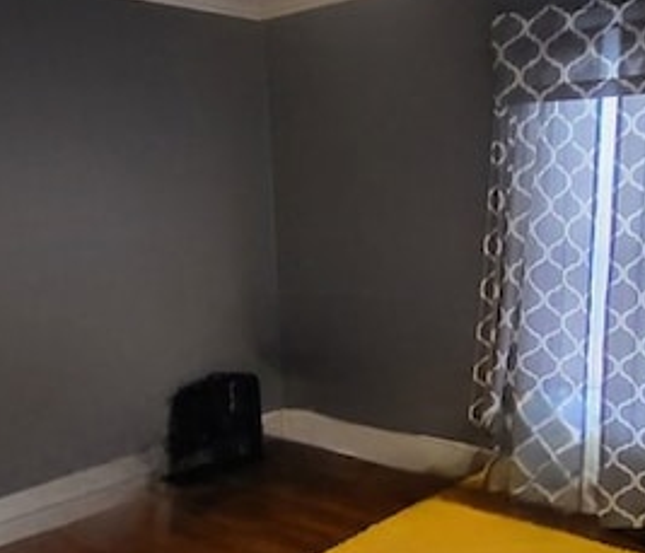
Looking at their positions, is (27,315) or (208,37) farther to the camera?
(208,37)

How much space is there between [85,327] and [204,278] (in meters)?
0.64

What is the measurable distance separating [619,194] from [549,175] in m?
0.27

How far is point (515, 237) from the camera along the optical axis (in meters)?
3.04

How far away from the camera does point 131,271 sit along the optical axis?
3402 millimetres

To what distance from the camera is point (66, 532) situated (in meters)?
3.04

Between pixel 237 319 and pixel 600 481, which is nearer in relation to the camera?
pixel 600 481

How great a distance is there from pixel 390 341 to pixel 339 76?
1264 millimetres

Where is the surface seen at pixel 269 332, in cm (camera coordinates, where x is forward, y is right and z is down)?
(400, -27, 27)

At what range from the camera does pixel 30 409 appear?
122 inches

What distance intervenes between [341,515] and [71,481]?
1111 mm

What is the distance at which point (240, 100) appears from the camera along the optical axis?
3774mm

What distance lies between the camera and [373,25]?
343 cm

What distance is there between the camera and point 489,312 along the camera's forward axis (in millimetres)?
3193

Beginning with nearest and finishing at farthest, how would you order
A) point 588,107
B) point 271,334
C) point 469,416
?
1. point 588,107
2. point 469,416
3. point 271,334

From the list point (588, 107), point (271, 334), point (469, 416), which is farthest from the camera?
point (271, 334)

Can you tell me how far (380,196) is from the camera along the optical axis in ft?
11.6

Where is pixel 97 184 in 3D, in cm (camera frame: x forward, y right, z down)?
(325, -95, -40)

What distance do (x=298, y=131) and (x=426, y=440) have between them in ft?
5.20

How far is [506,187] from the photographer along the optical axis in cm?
306

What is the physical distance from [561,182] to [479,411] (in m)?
1.00

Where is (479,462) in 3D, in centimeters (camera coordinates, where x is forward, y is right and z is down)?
(334, 66, 77)
